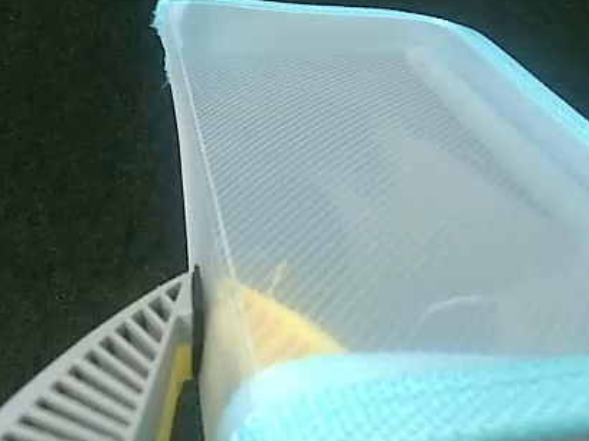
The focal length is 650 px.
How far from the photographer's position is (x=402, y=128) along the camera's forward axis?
247mm

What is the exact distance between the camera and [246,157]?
8.86 inches

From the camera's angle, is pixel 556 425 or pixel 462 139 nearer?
pixel 556 425

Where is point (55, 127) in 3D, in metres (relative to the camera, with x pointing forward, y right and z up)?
(0.258, -0.096, 0.037)

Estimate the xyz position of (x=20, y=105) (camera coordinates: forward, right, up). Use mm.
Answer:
(261, -111, 46)

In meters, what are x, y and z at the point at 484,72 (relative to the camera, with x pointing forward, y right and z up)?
(0.266, 0.077, 0.060)

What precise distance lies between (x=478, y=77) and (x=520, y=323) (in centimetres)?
11.2

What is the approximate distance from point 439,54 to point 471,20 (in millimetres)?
43

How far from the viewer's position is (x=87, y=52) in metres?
0.275

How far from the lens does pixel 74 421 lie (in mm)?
94

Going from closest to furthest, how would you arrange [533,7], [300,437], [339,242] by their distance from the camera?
[300,437] < [339,242] < [533,7]

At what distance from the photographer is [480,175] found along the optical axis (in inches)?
9.37

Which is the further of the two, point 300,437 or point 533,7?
point 533,7

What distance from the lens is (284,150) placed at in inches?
9.05

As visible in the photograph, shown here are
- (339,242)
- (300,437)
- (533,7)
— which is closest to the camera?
(300,437)

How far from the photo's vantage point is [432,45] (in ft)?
0.903

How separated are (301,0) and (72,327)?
0.177 metres

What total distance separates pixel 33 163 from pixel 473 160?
167mm

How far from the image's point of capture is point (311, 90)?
252 mm

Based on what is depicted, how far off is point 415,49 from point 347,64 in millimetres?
32

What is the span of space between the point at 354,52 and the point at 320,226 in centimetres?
9.4

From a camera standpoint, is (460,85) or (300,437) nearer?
(300,437)

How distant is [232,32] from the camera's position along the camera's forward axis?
0.261 meters
